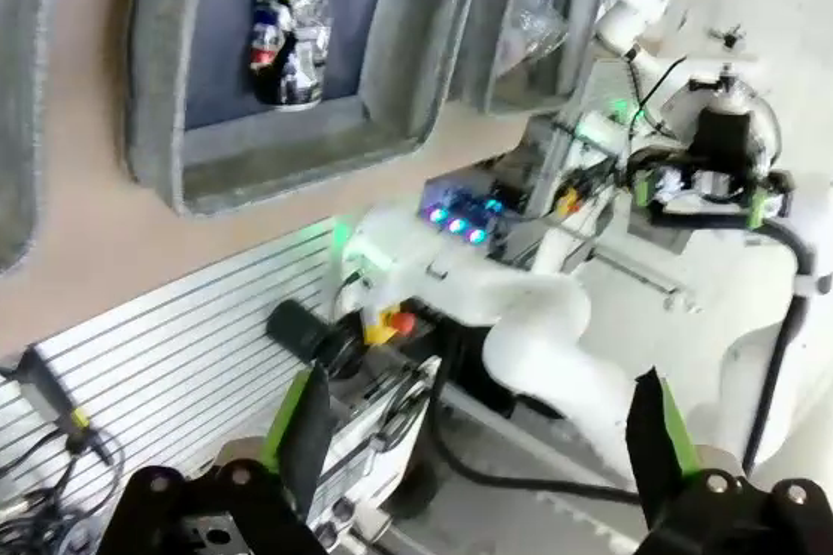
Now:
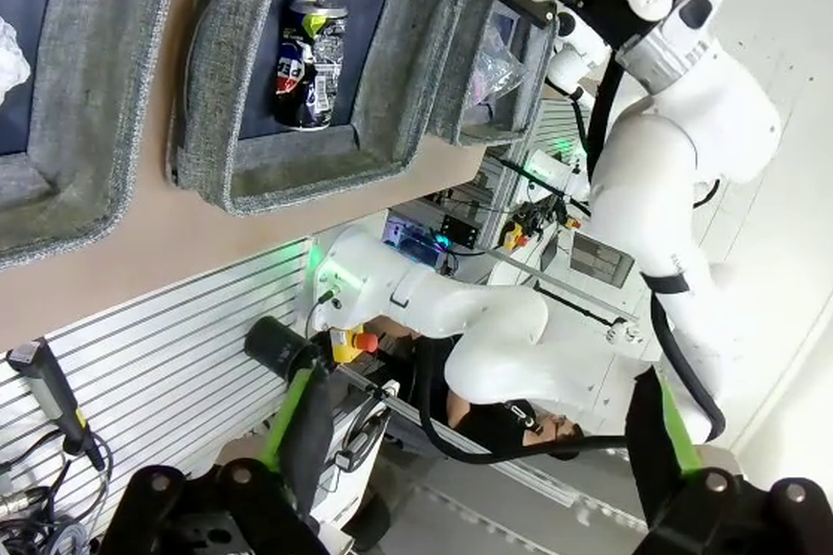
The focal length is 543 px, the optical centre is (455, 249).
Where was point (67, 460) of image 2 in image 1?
[72, 458]
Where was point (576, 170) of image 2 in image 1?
[633, 133]
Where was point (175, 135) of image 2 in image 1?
[125, 127]
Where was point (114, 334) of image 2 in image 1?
[112, 330]
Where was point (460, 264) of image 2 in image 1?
[511, 230]
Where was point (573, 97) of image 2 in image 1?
[629, 56]
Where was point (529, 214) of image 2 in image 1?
[583, 178]
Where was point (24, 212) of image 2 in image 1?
out of view
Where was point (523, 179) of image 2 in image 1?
[576, 142]
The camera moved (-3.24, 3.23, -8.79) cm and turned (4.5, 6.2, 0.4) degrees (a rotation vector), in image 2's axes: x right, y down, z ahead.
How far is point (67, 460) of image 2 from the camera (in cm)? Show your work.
Same point in image 1: (72, 458)
Lens distortion: too large to triangulate
Depth ≈ 52.7 cm
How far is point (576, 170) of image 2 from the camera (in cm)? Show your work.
Same point in image 1: (633, 133)
Lens distortion: too large to triangulate
Depth ≈ 196.8 cm
